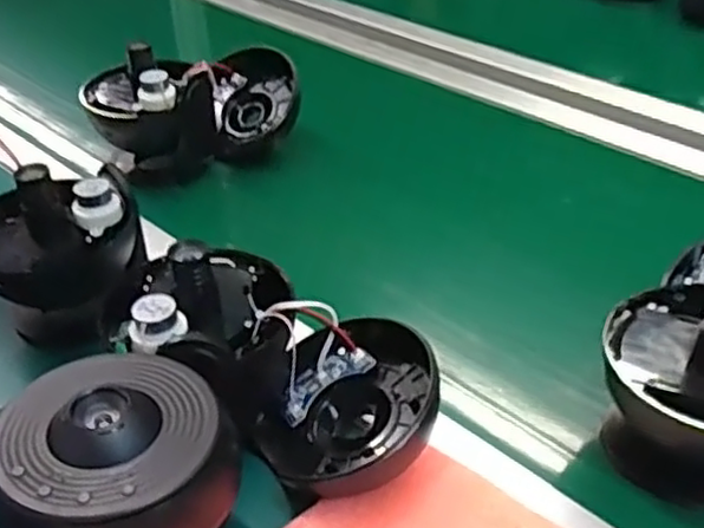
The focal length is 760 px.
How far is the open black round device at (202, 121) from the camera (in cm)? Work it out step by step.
Endpoints: (80, 104), (300, 104)
Physical span ≈ 21.0 cm
Span in the image = 300 - 80 = 220 px
Depth = focal length · physical span / span in the image = 760 · 21.0 / 220 = 72.5 cm
